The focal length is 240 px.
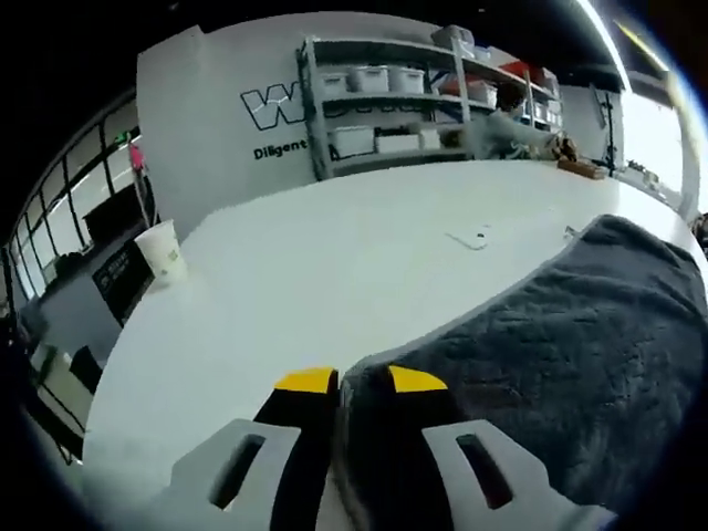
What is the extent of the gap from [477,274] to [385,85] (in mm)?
2007

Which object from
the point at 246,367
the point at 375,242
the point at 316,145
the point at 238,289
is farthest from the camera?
the point at 316,145

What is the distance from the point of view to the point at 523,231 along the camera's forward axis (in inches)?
10.47

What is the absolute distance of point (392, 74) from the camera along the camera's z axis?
157.1 centimetres

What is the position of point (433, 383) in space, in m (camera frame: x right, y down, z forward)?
(0.032, 0.051, 0.089)

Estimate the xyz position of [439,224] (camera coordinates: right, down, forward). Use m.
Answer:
(0.115, -0.059, 0.315)

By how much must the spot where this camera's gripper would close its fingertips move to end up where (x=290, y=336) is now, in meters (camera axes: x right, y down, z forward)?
(-0.050, 0.004, 0.045)

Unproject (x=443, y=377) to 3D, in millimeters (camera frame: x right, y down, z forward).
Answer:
(47, 63, 114)

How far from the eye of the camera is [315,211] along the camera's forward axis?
1.455ft

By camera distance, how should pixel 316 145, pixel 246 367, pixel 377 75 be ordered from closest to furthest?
1. pixel 246 367
2. pixel 377 75
3. pixel 316 145

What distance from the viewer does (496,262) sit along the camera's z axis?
0.707 ft

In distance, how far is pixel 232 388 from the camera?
128 mm

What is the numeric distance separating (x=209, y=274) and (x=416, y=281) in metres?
0.27

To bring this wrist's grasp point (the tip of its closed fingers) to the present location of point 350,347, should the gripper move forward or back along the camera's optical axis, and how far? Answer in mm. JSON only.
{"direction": "forward", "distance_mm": 30}

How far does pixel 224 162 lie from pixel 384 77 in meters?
1.66

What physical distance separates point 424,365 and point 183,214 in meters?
2.53

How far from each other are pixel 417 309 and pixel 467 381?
76 millimetres

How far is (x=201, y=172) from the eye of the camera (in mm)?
1772

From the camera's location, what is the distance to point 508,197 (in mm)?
401

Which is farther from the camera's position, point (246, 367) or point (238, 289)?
point (238, 289)

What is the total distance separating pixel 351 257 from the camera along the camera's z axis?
266 millimetres

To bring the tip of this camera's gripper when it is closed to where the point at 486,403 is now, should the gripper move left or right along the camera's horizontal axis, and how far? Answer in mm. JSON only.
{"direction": "right", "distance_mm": 69}

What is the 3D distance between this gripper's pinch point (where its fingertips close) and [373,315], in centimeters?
5.8

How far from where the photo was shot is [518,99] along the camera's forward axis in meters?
1.04

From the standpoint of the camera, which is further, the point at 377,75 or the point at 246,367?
the point at 377,75

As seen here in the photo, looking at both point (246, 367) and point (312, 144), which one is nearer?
point (246, 367)

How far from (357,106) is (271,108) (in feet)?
2.98
